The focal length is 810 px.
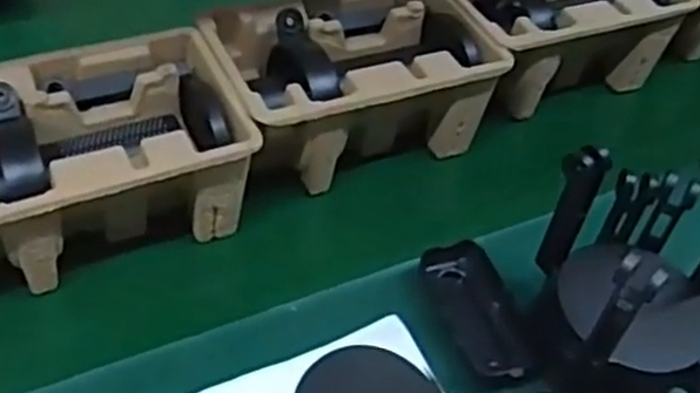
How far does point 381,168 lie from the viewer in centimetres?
72.2

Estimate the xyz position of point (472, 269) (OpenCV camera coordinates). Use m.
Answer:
(0.091, 0.053, 0.616)

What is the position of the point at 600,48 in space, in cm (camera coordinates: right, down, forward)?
(23.9, -14.2, 77.9)

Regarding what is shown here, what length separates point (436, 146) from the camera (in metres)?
0.721

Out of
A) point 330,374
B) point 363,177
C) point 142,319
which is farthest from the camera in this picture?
point 363,177

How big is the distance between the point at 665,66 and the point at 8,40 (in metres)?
0.709

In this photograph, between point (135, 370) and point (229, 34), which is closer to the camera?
point (135, 370)

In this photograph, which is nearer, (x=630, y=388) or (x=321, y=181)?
(x=630, y=388)

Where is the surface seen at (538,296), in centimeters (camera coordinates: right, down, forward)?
(13.2, 6.9, 58.5)

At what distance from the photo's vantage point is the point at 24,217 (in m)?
0.507

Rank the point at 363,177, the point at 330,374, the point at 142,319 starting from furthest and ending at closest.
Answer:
the point at 363,177
the point at 142,319
the point at 330,374

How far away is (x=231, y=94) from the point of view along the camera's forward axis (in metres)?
0.592

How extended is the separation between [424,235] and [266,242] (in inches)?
6.34

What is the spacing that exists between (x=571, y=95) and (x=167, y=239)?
0.428 m

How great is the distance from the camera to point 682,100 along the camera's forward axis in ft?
2.866

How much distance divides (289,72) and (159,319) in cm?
21.6

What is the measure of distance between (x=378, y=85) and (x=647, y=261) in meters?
0.227

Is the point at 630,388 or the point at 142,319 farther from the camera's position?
the point at 142,319

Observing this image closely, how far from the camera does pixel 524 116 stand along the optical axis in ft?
2.497

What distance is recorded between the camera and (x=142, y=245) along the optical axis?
61.7 centimetres

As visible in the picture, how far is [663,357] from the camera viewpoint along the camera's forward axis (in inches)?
22.10

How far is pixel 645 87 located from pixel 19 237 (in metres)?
0.624

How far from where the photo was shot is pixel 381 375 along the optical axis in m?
0.526
